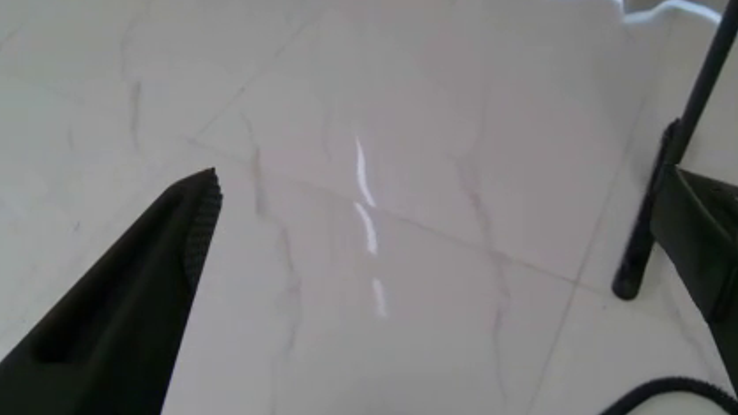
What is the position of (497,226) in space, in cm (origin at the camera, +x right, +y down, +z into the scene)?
(22.3, 3.3, 98.9)

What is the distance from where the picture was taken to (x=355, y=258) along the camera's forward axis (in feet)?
3.22

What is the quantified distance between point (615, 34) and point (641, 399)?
2.678 ft

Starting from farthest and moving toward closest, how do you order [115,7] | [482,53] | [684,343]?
[115,7], [482,53], [684,343]

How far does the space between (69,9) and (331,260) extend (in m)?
1.07

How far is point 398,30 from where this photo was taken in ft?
4.38

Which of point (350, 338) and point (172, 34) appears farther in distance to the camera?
point (172, 34)

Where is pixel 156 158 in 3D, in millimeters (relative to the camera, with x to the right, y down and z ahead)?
(-423, -99, 1166)

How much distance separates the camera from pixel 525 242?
0.96 metres

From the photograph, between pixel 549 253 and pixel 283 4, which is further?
pixel 283 4

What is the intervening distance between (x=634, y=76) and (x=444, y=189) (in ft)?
1.62

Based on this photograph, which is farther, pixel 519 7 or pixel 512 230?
pixel 519 7

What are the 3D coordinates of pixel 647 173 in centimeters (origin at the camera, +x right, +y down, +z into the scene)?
(50.4, -6.1, 101.6)

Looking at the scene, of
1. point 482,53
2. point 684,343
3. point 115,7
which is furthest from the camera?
point 115,7

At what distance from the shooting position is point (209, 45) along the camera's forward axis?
1.37 m

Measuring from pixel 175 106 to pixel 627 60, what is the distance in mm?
972

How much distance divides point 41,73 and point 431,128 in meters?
0.93

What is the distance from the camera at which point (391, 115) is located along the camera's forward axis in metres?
1.17

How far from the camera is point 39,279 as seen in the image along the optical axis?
101.7cm

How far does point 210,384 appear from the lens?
2.884 feet

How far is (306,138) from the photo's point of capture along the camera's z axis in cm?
115.9

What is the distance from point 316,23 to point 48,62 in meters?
0.64

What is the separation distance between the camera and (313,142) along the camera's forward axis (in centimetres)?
115.1
